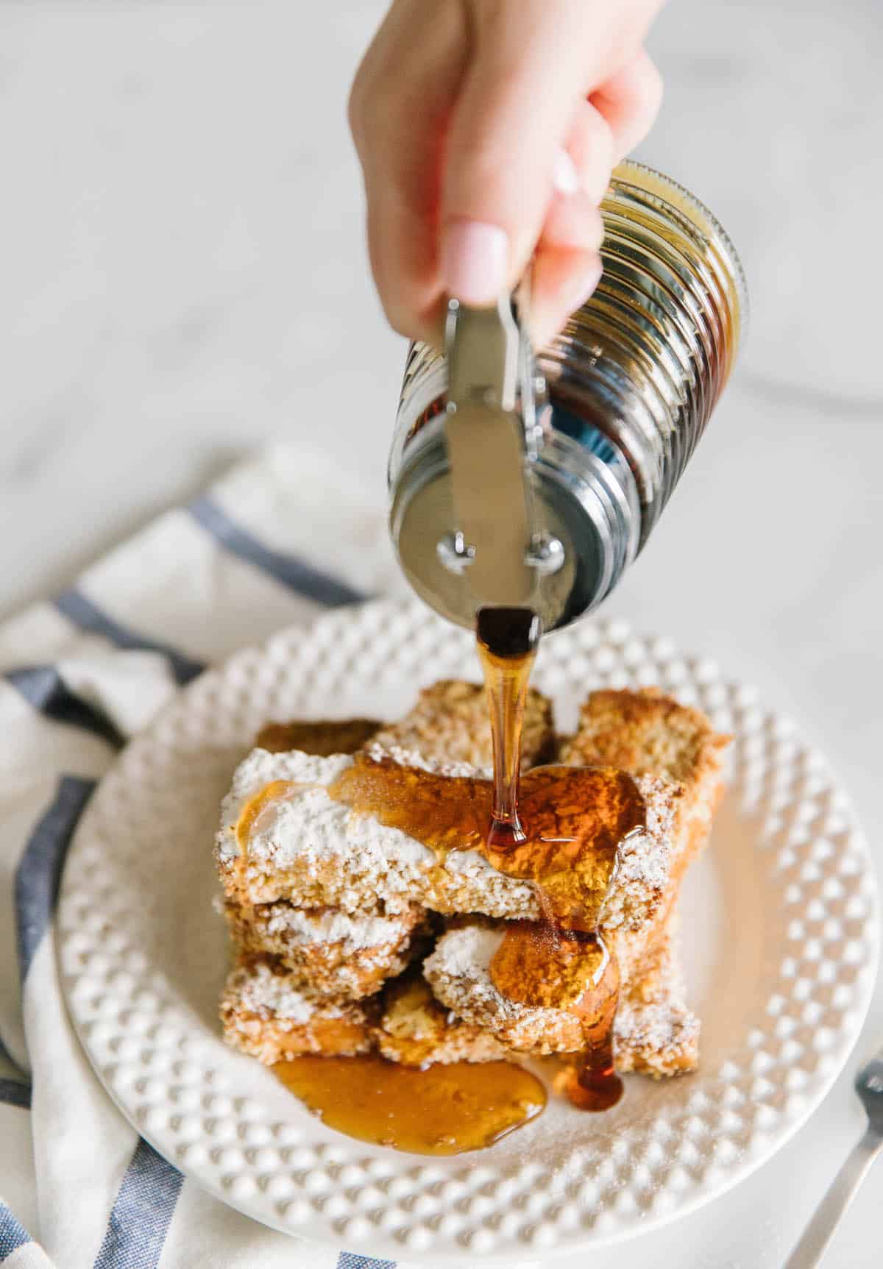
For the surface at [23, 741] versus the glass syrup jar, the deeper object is the surface at [23, 741].
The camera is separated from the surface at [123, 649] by 69.3 centimeters.
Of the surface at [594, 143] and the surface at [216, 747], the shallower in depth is the surface at [594, 143].
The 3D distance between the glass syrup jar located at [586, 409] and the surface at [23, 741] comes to 25.0 centimeters.
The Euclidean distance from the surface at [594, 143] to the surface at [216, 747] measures 23.3 centimeters.
